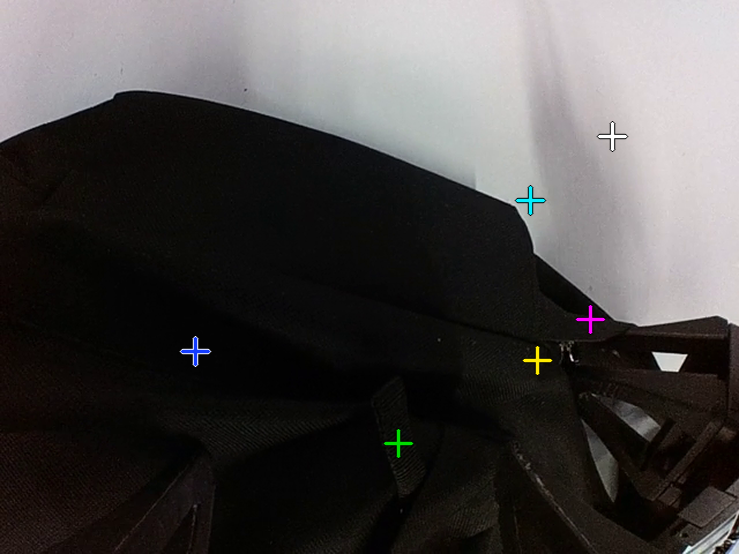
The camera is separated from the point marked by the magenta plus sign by 16.6 cm.
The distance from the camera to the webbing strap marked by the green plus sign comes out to 11.1 cm.
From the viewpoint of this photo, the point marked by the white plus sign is 20.2 cm away.
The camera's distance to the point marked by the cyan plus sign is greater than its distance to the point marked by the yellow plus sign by 6.5 cm.
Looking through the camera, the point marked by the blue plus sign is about 10.7 cm away.
